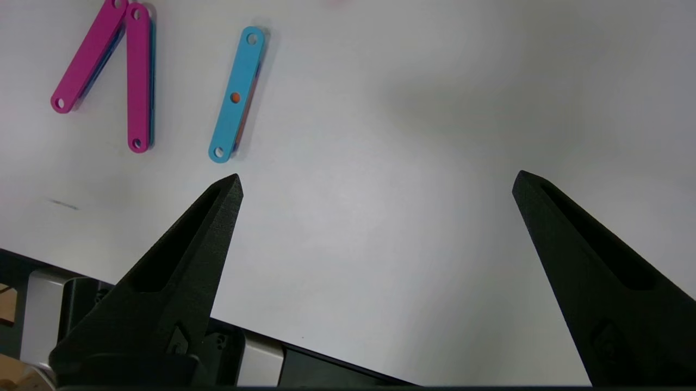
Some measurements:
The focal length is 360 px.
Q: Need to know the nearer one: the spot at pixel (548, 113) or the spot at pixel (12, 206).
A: the spot at pixel (548, 113)
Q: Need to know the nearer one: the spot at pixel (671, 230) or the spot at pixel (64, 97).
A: the spot at pixel (671, 230)
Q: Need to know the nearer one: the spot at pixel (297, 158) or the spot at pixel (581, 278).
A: the spot at pixel (581, 278)
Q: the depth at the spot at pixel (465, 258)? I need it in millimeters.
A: 312 millimetres
